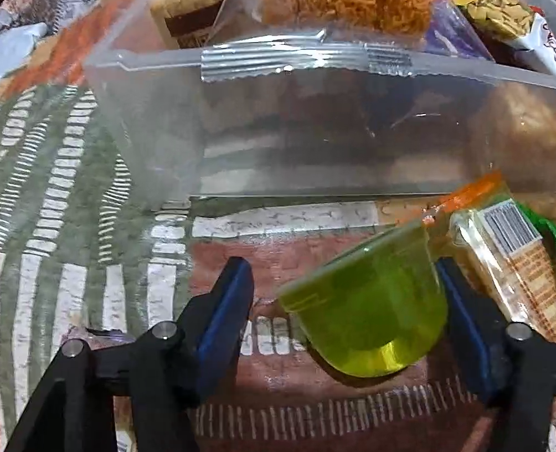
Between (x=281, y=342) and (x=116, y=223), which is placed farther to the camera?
(x=116, y=223)

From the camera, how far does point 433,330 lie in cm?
9.1

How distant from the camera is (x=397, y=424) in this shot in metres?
0.10

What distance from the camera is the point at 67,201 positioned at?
0.484 ft

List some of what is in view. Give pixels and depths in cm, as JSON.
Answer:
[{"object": "green cup", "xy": [369, 311], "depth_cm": 8.6}, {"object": "barcoded packet", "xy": [512, 262], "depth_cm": 9.7}]

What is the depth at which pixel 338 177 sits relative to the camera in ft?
0.44

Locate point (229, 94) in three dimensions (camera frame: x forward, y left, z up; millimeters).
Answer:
(93, 15, 37)

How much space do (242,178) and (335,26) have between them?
0.227ft

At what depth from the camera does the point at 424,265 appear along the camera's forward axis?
0.09 metres

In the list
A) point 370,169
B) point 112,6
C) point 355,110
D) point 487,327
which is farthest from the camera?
point 112,6

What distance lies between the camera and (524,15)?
0.11 meters

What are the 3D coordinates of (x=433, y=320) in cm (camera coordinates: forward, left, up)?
(9.0, -4.4, -2.9)

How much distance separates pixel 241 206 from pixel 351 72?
75mm

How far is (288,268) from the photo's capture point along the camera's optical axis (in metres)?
0.13

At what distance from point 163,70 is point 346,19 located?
0.05 m

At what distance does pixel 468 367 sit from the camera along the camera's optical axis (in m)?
0.07

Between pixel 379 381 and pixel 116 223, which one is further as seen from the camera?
pixel 116 223

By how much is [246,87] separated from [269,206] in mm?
59
